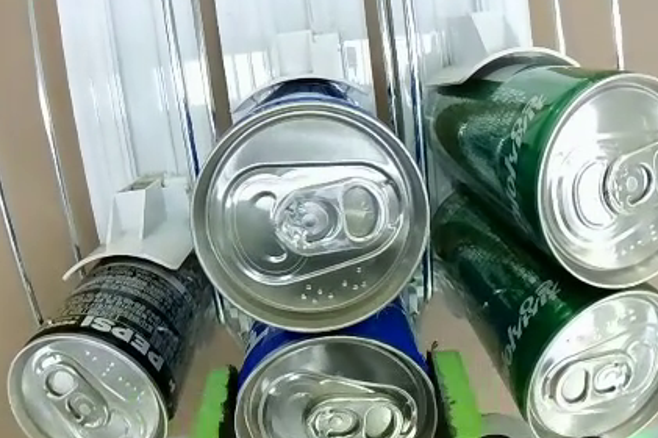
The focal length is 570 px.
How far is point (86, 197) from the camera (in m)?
0.266
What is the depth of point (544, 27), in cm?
23.7
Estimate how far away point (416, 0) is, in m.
0.231
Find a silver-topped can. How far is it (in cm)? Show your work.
Position in the image: (310, 194)
Opposite edges: (234, 125), (384, 306)
Span in the image = sqrt((384 - 234)^2 + (306 - 125)^2) = 235 px
True span: about 5.1 cm
Distance from the camera = focal length * true span / span in the image = 570 * 5.1 / 235 = 12.4 cm
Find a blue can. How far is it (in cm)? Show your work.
Position in the image: (336, 405)
Opposite edges: (236, 422), (432, 389)
Span in the image = sqrt((432 - 236)^2 + (422 - 389)^2) = 199 px
True span: about 4.9 cm
Distance from the camera = focal length * true span / span in the image = 570 * 4.9 / 199 = 14.0 cm
